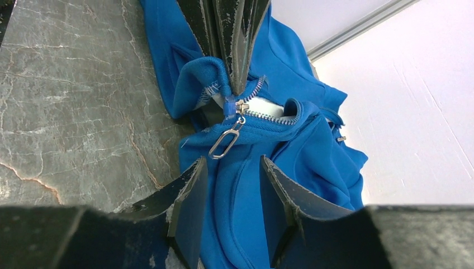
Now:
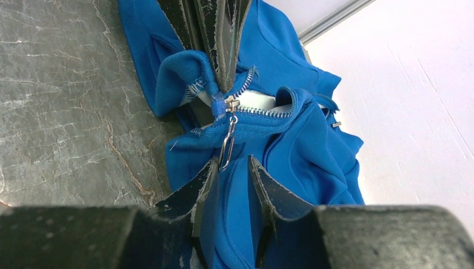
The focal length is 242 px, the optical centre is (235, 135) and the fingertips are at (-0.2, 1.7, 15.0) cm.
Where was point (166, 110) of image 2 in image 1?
[182, 113]
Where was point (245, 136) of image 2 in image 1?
[251, 138]
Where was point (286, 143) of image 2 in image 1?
[292, 152]
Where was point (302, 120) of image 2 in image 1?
[308, 131]
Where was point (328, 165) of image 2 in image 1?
[332, 176]
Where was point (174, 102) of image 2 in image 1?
[189, 105]
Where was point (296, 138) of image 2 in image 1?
[302, 147]
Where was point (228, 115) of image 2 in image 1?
[237, 116]
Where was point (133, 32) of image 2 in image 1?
[155, 42]
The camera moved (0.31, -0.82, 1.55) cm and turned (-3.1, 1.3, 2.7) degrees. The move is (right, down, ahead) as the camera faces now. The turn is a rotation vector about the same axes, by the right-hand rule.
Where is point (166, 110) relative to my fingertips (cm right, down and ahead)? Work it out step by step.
In image 1: (182, 113)
Lens distortion: small, but the parallax is too slight for a reliable depth
Depth by eye ≈ 18.7 cm
Right of the camera = (x − centre x) × depth / focal length = (166 − 235) × 18.7 / 242 = -5.3 cm
Down from the camera = (y − centre y) × depth / focal length = (110 − 135) × 18.7 / 242 = -1.9 cm
Offset = (right, down, depth) − fingertips = (-5.3, -1.9, 18.7) − (-0.2, 1.7, 15.0) = (-5.1, -3.6, 3.7) cm
Is that point where the fingertips would close? no
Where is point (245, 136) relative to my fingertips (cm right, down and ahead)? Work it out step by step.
In image 1: (251, 138)
Lens distortion: small
With the camera's turn undone = (251, 138) rotated by (3.1, -1.3, -2.7) degrees = (245, 124)
Shift in y = 124 − 136 = -12 px
Pixels from centre = 124 − 135 = -11 px
Depth = (focal length × move down − pixels from centre × move ahead) / shift = (242 × (-0.82) − (-11) × 1.55) / (-12) = (-198.44 − (-17.05)) / (-12) = -181.39 / (-12) = 15.1 cm
Right of the camera = (x − centre x) × depth / focal length = (245 − 235) × 15.1 / 242 = 0.6 cm
Down from the camera = (y − centre y) × depth / focal length = (136 − 135) × 15.1 / 242 = 0.1 cm
Offset = (right, down, depth) − fingertips = (0.6, 0.1, 15.1) − (-0.2, 1.7, 15.0) = (0.8, -1.6, 0.1) cm
Is that point where the fingertips would close? maybe
